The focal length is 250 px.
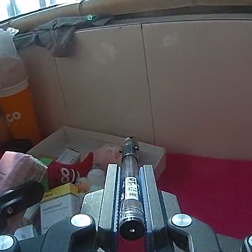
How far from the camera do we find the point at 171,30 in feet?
1.233

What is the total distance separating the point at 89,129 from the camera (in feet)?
1.797

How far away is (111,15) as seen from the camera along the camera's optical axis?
0.432 meters

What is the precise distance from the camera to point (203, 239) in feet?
0.237

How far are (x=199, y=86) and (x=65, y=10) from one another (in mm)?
304

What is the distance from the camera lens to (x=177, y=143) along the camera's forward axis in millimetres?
474

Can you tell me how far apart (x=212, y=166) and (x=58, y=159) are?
31.3 centimetres

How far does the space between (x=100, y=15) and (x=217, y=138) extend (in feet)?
1.033

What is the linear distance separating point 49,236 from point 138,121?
1.367 feet

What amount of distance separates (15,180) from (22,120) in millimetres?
365

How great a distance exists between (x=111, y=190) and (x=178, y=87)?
0.342 m

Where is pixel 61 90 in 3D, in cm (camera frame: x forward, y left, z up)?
(52.6, 13.9, 7.6)

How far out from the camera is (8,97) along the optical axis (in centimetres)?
47.5

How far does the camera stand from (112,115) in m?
0.504

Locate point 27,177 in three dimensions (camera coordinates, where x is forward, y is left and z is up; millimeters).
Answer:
(188, 79, -42)

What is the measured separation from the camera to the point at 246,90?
14.63 inches

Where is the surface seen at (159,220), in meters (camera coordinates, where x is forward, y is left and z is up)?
(0.085, -0.012, -0.034)

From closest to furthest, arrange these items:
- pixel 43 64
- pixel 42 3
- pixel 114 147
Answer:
1. pixel 114 147
2. pixel 43 64
3. pixel 42 3

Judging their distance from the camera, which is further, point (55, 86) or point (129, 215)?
point (55, 86)

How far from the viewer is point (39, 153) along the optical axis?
50.4 centimetres

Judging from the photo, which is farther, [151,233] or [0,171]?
[0,171]

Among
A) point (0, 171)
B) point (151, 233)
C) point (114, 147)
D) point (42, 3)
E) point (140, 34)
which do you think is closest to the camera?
point (151, 233)

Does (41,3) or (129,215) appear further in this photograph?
(41,3)
